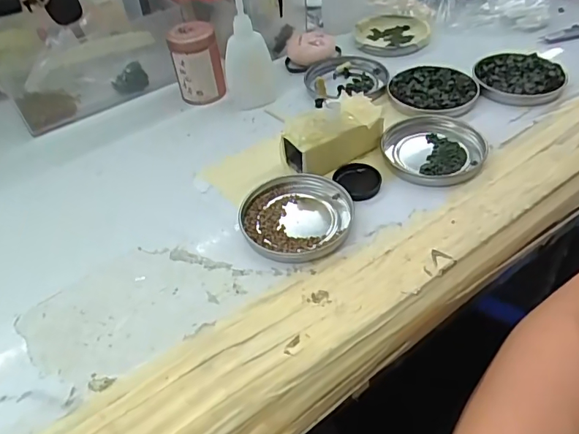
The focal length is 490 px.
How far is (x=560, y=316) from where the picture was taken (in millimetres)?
291

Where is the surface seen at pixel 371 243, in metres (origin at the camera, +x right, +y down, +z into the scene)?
(0.056, 0.018, 0.334)

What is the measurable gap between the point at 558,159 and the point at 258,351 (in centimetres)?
26.9

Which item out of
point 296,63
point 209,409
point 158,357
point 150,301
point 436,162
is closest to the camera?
point 209,409

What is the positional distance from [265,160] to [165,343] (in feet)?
0.575

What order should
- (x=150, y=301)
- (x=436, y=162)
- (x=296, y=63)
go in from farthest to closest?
(x=296, y=63) > (x=436, y=162) > (x=150, y=301)

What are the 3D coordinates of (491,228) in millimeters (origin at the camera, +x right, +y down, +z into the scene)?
(137, 8, 336)

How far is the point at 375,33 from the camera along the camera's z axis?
566mm

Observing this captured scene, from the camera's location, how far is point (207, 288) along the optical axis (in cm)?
31.9

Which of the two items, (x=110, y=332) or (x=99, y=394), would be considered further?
(x=110, y=332)

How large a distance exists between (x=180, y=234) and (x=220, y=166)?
0.083 metres

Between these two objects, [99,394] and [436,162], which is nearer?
[99,394]

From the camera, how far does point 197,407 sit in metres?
0.254

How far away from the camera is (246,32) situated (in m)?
0.427

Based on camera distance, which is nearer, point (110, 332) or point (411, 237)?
point (110, 332)

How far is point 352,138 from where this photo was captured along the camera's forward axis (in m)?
0.387

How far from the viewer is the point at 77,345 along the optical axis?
0.972 ft

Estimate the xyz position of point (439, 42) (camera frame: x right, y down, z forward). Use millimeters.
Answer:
(159, -185, 523)

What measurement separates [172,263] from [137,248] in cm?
3.1

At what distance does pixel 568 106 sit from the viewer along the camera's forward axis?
0.419 metres

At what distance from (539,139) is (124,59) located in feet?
1.332

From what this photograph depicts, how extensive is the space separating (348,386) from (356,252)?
0.285 ft

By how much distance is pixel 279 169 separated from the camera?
1.288 ft
